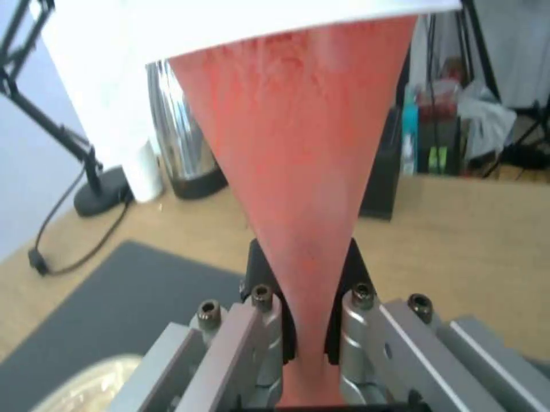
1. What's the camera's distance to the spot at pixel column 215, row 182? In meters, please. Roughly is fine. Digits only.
0.58
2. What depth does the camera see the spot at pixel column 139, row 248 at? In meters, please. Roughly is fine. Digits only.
0.50
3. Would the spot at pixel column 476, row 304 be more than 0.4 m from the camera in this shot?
no
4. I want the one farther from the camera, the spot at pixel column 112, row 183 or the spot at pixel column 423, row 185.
spot at pixel column 112, row 183
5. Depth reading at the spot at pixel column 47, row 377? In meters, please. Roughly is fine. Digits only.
0.35
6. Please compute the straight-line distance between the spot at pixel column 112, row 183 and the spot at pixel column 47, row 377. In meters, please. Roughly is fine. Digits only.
0.39
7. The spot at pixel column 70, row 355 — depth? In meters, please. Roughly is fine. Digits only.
0.37
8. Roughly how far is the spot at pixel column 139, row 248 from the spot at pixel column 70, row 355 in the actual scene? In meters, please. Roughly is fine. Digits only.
0.16
